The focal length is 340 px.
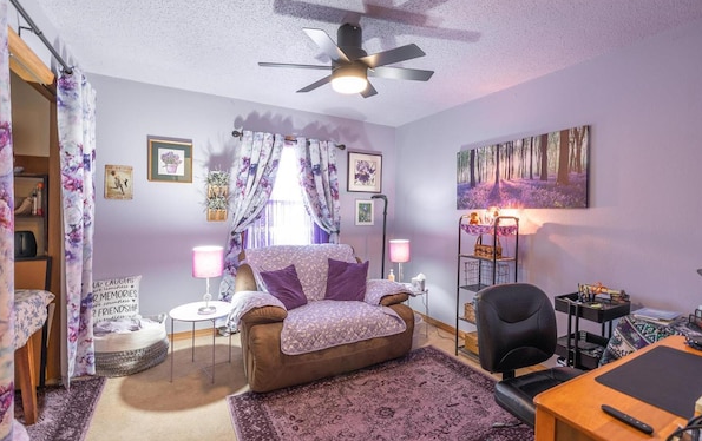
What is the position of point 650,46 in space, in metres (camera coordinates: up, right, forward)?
(1.19, 2.05, 2.38)

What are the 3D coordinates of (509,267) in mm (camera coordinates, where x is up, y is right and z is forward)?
(-455, 1534, 3319)

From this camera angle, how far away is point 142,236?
3.35m

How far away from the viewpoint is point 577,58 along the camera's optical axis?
106 inches

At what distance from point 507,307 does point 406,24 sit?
6.15ft

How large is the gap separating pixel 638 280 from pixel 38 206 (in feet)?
14.4

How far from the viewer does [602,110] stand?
2.63m

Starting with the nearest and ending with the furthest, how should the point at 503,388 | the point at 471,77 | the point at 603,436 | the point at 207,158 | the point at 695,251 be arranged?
1. the point at 603,436
2. the point at 503,388
3. the point at 695,251
4. the point at 471,77
5. the point at 207,158

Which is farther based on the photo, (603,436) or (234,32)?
(234,32)

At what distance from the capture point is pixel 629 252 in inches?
96.9

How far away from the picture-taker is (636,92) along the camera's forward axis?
2.45 meters

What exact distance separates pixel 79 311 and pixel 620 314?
3.81m

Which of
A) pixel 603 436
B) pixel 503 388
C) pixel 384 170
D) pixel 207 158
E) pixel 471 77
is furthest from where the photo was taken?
pixel 384 170

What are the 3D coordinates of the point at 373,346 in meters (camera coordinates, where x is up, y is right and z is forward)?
(-1.03, 0.18, 2.78)

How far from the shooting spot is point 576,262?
2.78m

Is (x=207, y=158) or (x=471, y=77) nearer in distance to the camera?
(x=471, y=77)

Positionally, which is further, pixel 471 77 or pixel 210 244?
pixel 210 244

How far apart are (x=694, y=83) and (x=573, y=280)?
1.53 m

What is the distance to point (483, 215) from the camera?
3.51m

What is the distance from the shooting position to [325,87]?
3356mm

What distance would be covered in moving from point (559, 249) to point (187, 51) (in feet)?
11.2

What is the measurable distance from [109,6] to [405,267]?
391 centimetres

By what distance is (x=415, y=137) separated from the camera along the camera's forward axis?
4.44 meters
